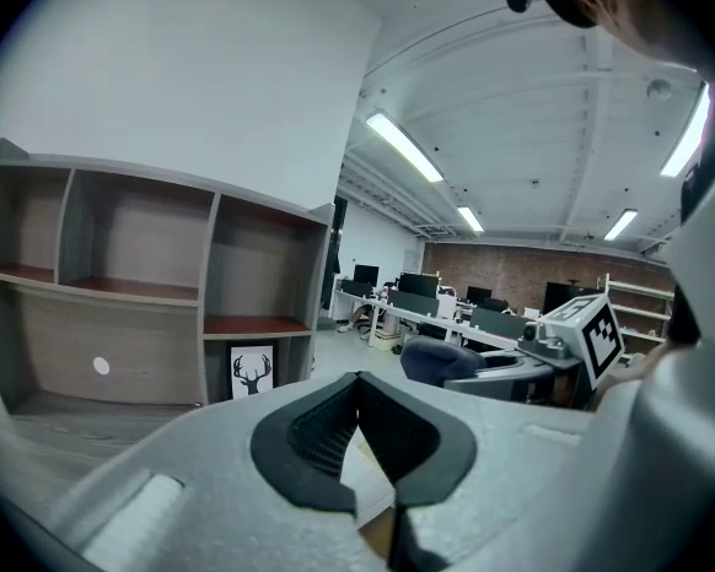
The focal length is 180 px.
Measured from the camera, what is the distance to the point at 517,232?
3.794 m

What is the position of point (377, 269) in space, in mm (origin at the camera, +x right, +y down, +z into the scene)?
(375, -308, 3410)

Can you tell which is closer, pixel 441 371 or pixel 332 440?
pixel 332 440

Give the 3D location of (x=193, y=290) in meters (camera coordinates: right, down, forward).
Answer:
(-0.373, 0.012, 0.345)

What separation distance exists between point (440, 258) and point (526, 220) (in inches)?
104.80

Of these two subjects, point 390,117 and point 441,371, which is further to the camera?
point 390,117

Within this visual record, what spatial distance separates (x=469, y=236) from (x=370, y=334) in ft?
13.484

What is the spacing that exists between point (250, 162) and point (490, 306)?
3.084m

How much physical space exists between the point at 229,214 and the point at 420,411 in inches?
21.17

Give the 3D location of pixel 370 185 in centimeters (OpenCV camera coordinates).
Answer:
(25.5, -202.3, 345.9)

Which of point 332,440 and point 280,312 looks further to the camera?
point 280,312

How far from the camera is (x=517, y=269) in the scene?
4.013m

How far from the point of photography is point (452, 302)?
2.248 metres

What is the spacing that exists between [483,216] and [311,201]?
4.576 metres

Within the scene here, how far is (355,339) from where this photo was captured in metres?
3.367

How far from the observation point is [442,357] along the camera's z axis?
155 millimetres

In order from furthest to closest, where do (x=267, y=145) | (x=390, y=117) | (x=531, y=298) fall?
(x=531, y=298) → (x=390, y=117) → (x=267, y=145)

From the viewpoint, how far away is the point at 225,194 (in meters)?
0.287

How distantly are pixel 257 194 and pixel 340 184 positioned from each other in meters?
3.333

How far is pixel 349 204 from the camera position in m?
3.932

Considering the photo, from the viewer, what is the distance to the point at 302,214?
0.398m

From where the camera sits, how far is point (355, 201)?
13.158 ft

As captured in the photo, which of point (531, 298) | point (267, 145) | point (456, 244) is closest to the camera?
point (267, 145)
